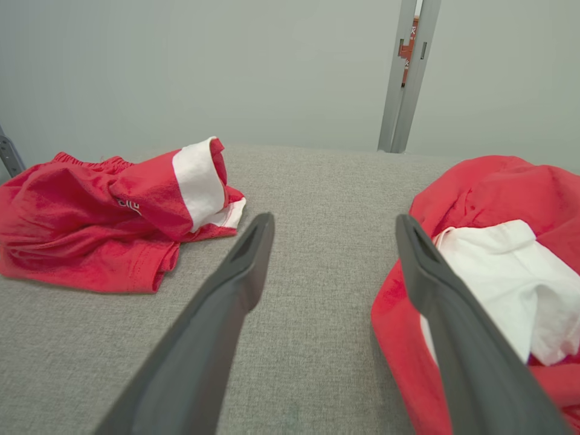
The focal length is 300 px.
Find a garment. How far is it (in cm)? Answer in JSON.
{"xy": [533, 295], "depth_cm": 14.4}
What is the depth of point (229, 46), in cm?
62.8
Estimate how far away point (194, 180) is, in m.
0.23
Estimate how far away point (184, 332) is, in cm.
6.3
